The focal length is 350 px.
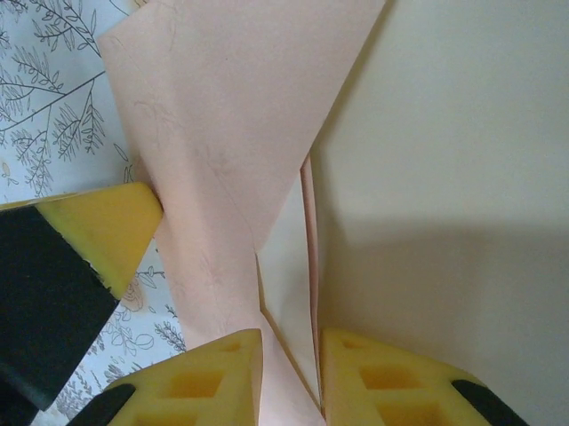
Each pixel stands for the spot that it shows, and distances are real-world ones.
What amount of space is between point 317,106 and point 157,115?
59mm

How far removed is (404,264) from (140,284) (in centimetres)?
12.3

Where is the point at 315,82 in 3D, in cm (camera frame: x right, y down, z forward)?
(0.6, -3.0, 7.9)

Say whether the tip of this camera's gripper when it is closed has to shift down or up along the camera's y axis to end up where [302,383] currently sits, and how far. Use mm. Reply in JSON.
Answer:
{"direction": "down", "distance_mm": 20}

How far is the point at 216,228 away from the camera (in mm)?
113

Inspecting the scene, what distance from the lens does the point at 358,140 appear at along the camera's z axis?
0.078m

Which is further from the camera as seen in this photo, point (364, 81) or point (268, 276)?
point (268, 276)

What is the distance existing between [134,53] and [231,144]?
48 millimetres

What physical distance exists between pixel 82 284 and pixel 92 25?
3.50 inches

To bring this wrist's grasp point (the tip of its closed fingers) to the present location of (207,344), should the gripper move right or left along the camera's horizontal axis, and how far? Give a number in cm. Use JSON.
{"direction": "left", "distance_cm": 2.0}

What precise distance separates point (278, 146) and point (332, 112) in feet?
0.057

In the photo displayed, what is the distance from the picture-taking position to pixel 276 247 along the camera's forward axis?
0.101 m

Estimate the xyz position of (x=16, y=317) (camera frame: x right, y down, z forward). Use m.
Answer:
(-0.067, 0.026, 0.085)

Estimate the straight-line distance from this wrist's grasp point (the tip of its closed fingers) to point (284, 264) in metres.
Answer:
0.022

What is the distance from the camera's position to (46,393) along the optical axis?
0.092 metres

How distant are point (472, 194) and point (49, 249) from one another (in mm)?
103

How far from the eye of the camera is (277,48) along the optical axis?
8.1cm

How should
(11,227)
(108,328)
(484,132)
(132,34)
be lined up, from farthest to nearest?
(108,328) → (132,34) → (11,227) → (484,132)

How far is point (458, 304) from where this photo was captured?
7.7 cm

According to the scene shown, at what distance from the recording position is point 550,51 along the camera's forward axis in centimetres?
5.6

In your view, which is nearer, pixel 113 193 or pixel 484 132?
pixel 484 132

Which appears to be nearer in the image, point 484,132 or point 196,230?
point 484,132

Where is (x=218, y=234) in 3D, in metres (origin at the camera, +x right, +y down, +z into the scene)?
(-0.022, 0.007, 0.114)

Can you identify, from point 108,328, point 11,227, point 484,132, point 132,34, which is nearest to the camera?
point 484,132

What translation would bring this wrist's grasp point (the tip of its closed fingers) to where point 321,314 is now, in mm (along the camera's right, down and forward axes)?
(9, -6, 8)

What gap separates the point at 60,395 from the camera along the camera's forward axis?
1.004ft

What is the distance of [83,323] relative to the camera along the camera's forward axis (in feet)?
0.319
